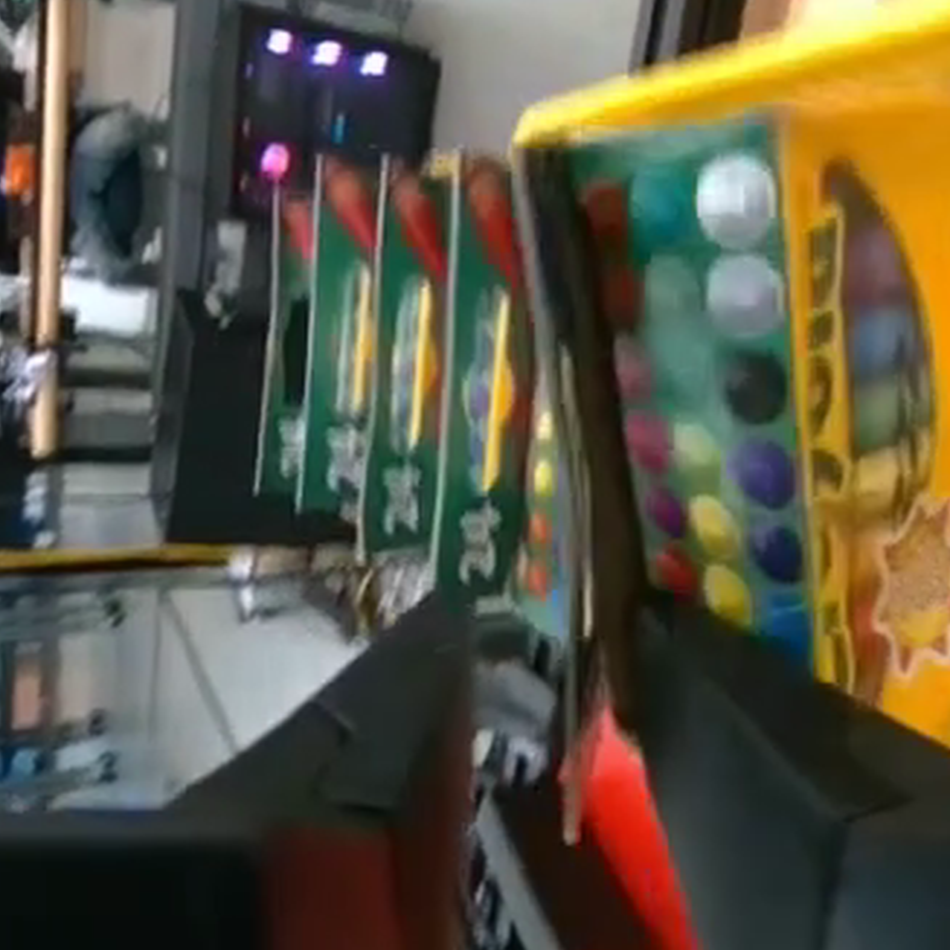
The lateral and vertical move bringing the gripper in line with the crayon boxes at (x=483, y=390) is 0.9 centimeters to the left and 2.6 centimeters up.
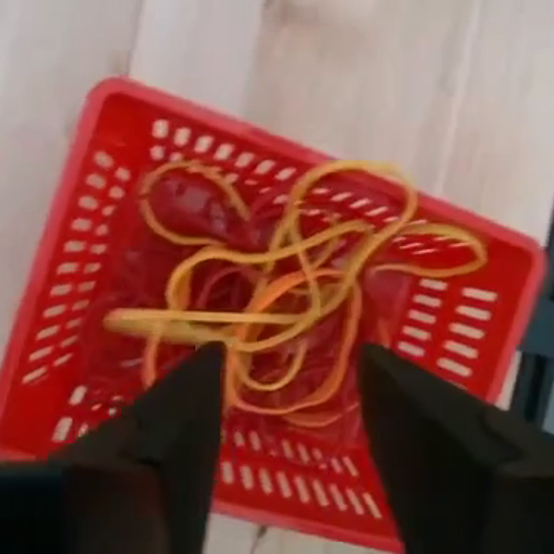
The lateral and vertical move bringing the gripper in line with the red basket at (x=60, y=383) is 7.5 centimeters to the left and 3.7 centimeters down.
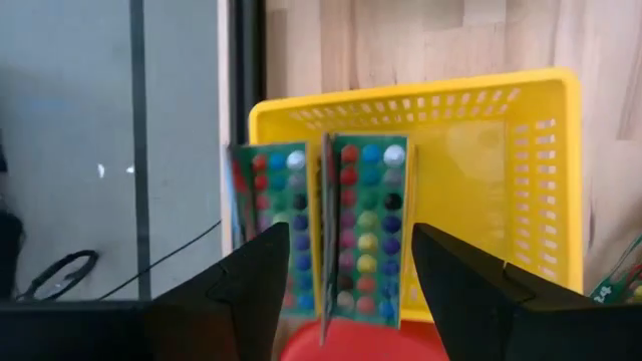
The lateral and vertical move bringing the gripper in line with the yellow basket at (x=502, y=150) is 9.6 centimeters to the right and 0.8 centimeters up.
